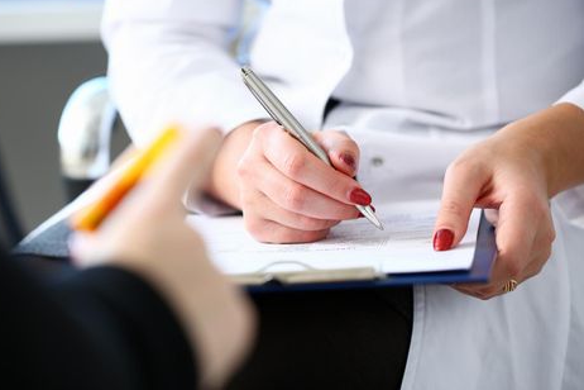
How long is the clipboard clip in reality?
Approximately 8.2 cm.
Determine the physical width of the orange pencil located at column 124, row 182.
Approximately 0.8 cm.
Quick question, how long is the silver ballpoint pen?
Approximately 13.2 cm.
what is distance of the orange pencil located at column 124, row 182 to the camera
Approximately 70.7 cm.
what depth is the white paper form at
Approximately 94.3 cm.
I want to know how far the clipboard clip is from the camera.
Approximately 81.8 cm.
